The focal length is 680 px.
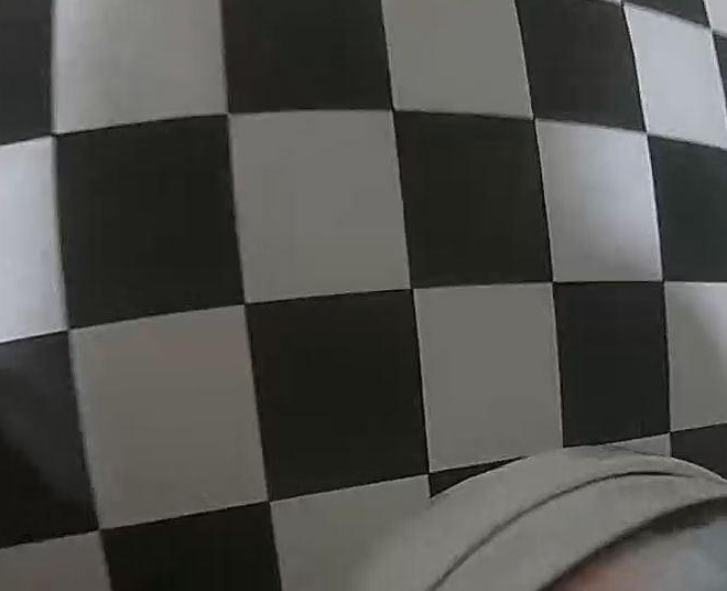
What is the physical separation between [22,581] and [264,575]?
5.7cm

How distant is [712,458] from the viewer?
18.5 cm

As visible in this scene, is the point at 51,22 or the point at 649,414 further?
the point at 649,414

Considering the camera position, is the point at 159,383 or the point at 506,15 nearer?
the point at 159,383

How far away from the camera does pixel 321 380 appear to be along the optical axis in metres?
0.150

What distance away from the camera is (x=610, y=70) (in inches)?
7.02

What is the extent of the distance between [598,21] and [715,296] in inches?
3.48

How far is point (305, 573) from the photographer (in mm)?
147

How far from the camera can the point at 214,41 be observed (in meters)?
0.146

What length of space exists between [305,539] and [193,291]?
6.2cm

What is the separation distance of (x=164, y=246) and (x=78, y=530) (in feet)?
0.211

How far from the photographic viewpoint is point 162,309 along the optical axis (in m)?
0.141

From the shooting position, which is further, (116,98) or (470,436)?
(470,436)

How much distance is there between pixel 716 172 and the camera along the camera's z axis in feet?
0.621

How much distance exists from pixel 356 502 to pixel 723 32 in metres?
0.192

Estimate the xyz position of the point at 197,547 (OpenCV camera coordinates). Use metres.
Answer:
(-0.038, 0.055, 0.140)

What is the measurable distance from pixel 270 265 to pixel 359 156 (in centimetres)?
3.3

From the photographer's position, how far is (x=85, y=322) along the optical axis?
0.445 ft

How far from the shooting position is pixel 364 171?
0.509 feet

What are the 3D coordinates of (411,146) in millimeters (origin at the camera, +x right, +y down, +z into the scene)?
(11, -36, 159)

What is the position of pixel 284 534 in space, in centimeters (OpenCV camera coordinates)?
(-1.8, 5.4, 14.6)
